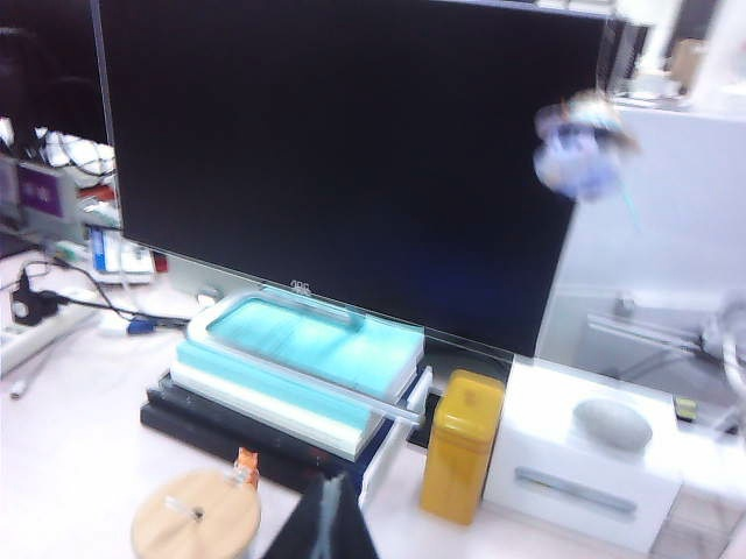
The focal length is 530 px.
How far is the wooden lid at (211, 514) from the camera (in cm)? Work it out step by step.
Physical size ≈ 10.3 cm
Edge pixels: (135, 514), (259, 514)
Size in the image = 259 - 135 = 124 px
Distance = focal length · physical size / size in the image = 530 · 10.3 / 124 = 44.0 cm
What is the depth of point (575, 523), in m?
0.561
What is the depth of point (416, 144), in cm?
48.0
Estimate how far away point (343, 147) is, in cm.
51.1
